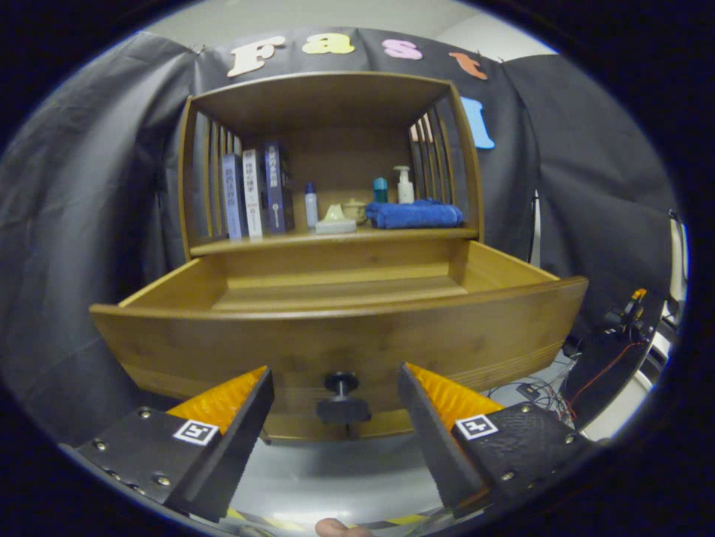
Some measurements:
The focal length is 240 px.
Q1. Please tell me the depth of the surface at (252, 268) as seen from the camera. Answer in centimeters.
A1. 48

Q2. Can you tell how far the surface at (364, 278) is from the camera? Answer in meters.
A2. 0.51

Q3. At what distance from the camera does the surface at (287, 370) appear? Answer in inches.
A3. 7

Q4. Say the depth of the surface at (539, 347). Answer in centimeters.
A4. 20

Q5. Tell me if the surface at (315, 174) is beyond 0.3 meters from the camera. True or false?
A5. True.

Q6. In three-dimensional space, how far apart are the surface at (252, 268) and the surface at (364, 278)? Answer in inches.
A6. 9

